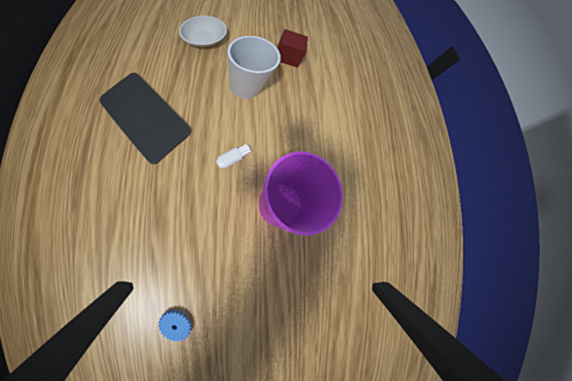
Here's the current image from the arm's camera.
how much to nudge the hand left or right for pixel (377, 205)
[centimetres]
20.0cm right
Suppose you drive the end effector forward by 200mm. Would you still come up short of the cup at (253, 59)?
yep
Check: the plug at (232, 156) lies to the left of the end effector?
yep
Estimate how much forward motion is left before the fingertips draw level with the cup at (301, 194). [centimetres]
23.4cm
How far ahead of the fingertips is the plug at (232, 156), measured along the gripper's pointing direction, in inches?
9.2in
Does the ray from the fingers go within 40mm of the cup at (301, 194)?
nope
